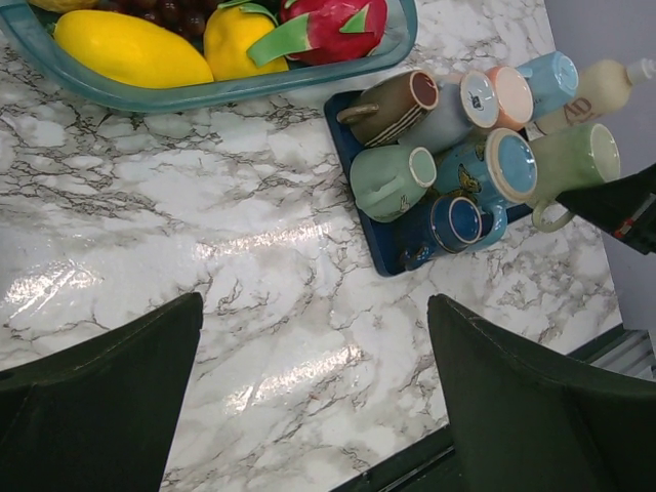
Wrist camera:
Query: Estimate the distance between the camera and the mug @ (574, 165).
Result: The depth of the mug @ (574, 165) is 43.5 cm.
Query: What's the depth to the surface at (201, 244)?
Result: In camera coordinates, the surface at (201, 244) has a depth of 35.5 cm.
Query: Is the tray @ (384, 257) nearer than 20 cm to the camera or not?
Result: no
Query: Roughly how far is the mug @ (574, 165) from the tray @ (384, 257) in the actual scene?
Result: Between the mug @ (574, 165) and the tray @ (384, 257), the distance is 23.0 cm.
Query: Need depth of the surface at (306, 101) from the camera.
Result: The camera sees the surface at (306, 101) at a depth of 43.5 cm.
Query: Going by depth from the camera, is the surface at (516, 78) the nearer one relative to the surface at (28, 285)?
Result: no
Query: Which has the larger depth value, the surface at (404, 65) or the surface at (2, 158)?
Result: Of the surface at (404, 65) and the surface at (2, 158), the one sitting further away is the surface at (404, 65).
